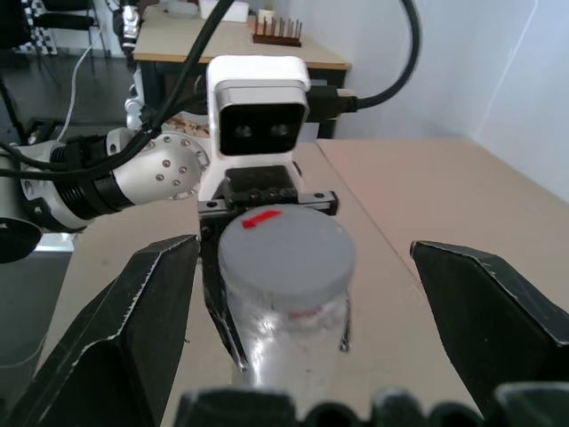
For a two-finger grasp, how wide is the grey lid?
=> The grey lid: about 4.6 cm.
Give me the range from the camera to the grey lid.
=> Roughly 11.6 cm from the viewpoint.
